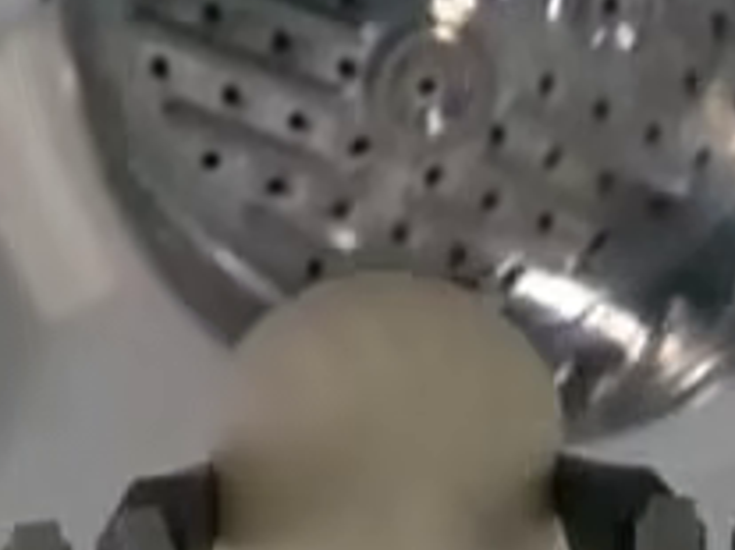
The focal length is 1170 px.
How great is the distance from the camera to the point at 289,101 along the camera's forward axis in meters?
0.394

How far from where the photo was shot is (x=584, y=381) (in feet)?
1.326

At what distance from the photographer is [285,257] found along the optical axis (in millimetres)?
405

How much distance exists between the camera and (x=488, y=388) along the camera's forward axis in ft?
0.771

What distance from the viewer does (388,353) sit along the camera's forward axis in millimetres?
234

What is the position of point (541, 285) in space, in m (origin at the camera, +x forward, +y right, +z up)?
(0.434, 0.064, -0.004)

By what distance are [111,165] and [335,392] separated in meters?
0.132

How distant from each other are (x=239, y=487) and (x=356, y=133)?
0.636 feet

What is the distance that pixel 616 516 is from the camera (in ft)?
0.744

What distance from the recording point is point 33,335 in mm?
549

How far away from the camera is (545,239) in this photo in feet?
1.434

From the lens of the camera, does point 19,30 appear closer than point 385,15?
Yes

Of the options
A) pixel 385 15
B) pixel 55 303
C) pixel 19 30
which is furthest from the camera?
pixel 385 15

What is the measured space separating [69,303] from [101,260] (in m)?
0.017

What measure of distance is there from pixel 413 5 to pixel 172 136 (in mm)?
92

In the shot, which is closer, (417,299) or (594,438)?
(417,299)

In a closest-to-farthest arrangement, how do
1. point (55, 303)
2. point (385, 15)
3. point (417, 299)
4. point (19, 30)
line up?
point (417, 299)
point (19, 30)
point (55, 303)
point (385, 15)

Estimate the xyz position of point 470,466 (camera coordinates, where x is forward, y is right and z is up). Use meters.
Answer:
(0.233, 0.020, -0.038)

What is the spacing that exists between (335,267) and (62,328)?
0.193 meters

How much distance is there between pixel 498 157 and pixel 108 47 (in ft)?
0.464

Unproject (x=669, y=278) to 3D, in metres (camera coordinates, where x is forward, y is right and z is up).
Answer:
(0.422, 0.108, -0.001)

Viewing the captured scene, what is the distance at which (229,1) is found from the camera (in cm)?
37.9

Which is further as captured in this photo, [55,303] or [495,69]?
[495,69]
